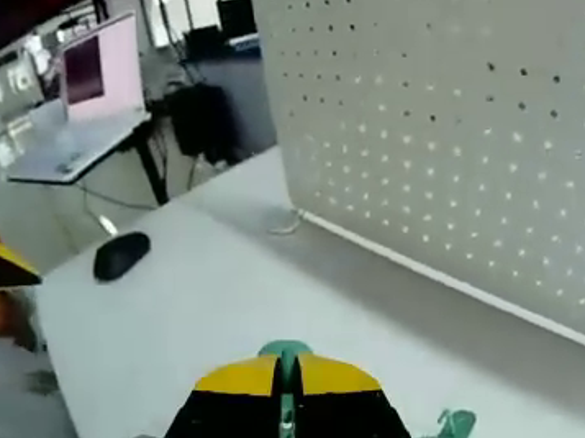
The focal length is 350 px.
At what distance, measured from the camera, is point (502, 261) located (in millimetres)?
283

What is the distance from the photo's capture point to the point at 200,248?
1.554ft

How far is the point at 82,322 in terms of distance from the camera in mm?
374

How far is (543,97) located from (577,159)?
53 mm

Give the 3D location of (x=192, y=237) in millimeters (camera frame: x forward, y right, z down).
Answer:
(500, -148, 28)

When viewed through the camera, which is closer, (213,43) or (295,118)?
(295,118)

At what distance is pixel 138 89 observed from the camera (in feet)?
2.16

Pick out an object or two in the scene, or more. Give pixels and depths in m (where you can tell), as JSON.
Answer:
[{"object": "monitor", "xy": [92, 68], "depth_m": 0.690}, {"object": "black mouse", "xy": [118, 255], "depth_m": 0.446}, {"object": "green hook", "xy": [285, 358]}, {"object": "white pegboard mounting plate", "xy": [494, 99], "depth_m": 0.219}]

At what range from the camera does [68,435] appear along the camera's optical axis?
241 millimetres

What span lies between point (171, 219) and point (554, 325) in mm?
553

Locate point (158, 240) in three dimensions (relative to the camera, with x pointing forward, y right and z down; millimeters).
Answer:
(506, -206, 35)

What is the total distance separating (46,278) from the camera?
1.497 ft

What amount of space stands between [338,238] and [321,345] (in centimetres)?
16.2

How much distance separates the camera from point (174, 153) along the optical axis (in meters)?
3.08

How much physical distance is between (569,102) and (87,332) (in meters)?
0.53

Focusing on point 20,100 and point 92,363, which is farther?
point 20,100

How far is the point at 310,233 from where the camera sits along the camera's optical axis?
0.46m

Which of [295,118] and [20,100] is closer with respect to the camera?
[295,118]
